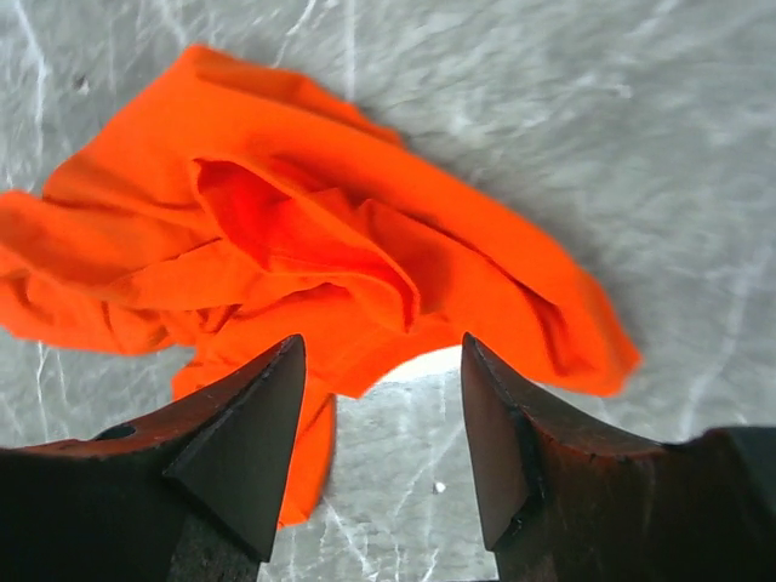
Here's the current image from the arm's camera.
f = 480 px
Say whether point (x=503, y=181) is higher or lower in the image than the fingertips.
higher
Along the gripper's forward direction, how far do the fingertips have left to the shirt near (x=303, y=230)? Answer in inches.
approximately 3.8 inches
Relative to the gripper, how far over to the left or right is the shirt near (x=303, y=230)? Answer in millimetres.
43 millimetres left
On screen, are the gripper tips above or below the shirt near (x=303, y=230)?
below
